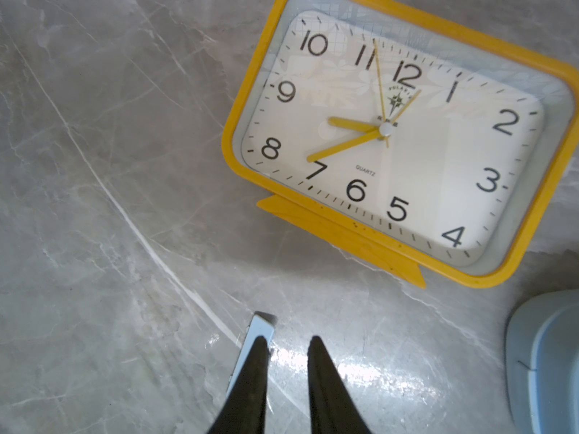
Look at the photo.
What's the depth of the pale blue cover @ [260, 324] in this frame, in m? Number only.
0.161

In terms of depth, which comes first from the camera: the spot at pixel [478, 212] or the spot at pixel [460, 19]?
spot at pixel [478, 212]

distance camera the spot at pixel [207, 230]
[m] Number only.
0.165

